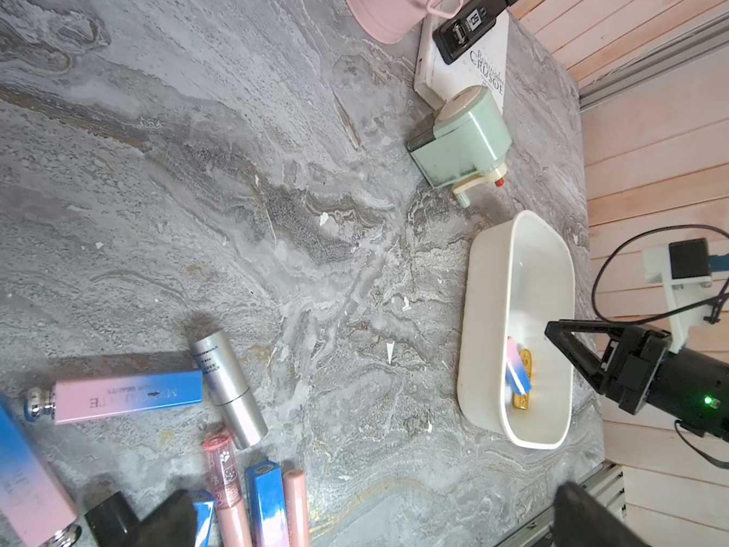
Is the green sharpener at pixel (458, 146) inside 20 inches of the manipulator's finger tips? yes
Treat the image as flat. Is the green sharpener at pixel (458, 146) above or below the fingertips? above
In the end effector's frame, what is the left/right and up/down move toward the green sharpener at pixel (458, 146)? right 3.1 inches; up 2.0 inches
